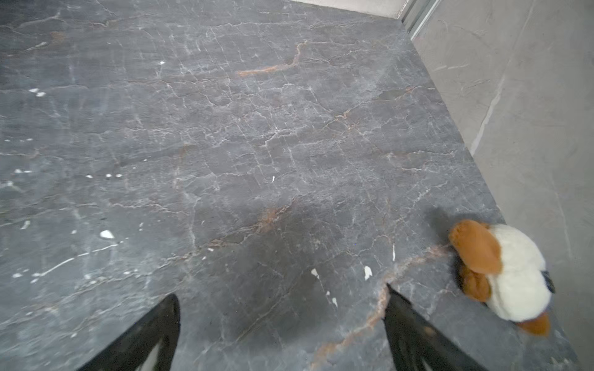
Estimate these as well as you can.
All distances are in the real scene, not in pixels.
Going straight from the point at (321, 357) to the point at (51, 32) covers 38.5 cm.
The extra depth of the point at (442, 264) over the point at (321, 357) is 5.0 cm.
The camera is separated from the point at (116, 286) by 14.2 cm.
The depth of the point at (51, 32) is 21.6 cm.
In camera coordinates, the point at (92, 213) has a depth of 15.6 cm.
The estimated depth of the point at (96, 198) from the camera is 16.1 cm.
Straight-line distance, the point at (92, 213) to the point at (96, 198): 1.1 cm.
